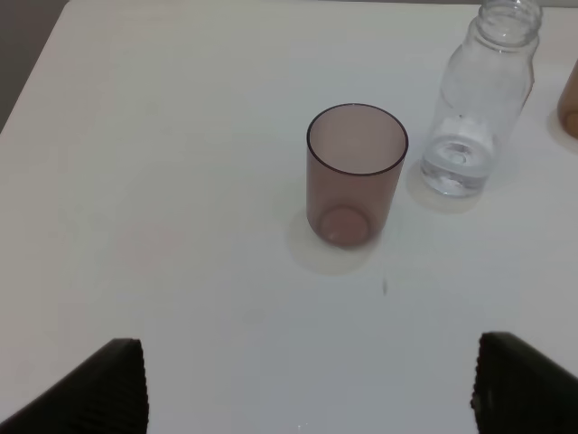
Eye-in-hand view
Q: Is pixel (240, 64) farther from the camera than pixel (150, 306), or is it the other way around?
A: Pixel (240, 64)
Q: Between pixel (37, 155) and pixel (256, 83), what's the distance? Report lengths in centimeters.
A: ~21.3 cm
Q: What distance separates pixel (528, 160) from the camera? Report lengths in centimeters.
A: ~47.9 cm
Q: Depth-wise, pixel (256, 83) or pixel (311, 367): which comes first?
A: Pixel (311, 367)
Q: In the actual world, pixel (150, 306) is how far from pixel (528, 160)? Report lengths in centimeters.
A: ~33.7 cm
